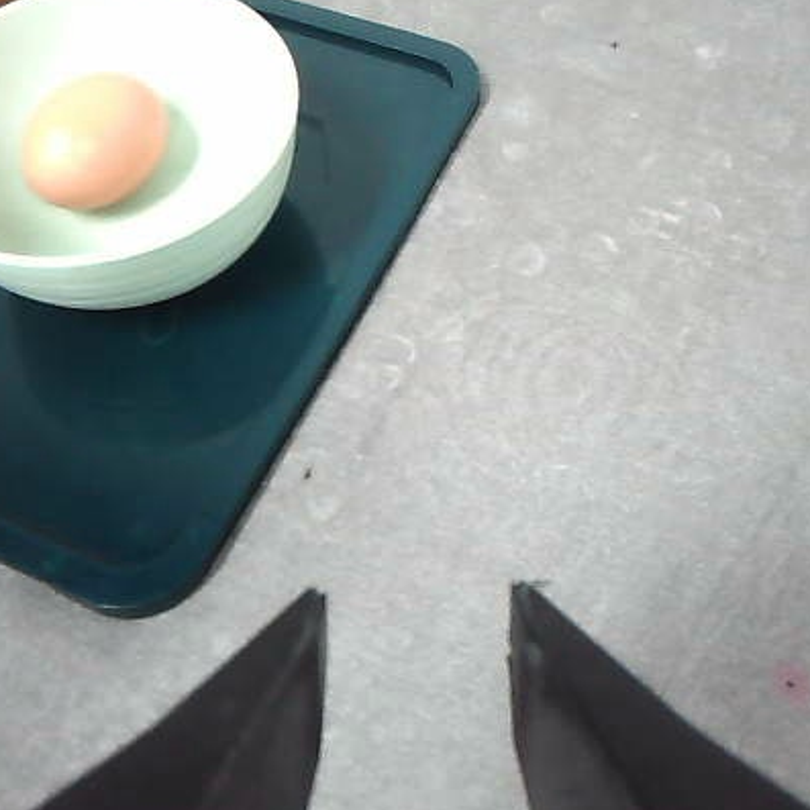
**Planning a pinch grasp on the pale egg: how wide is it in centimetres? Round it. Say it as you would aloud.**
five centimetres

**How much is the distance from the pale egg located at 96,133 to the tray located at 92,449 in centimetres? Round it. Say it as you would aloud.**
eleven centimetres

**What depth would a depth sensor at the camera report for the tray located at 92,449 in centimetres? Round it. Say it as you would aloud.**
thirty centimetres

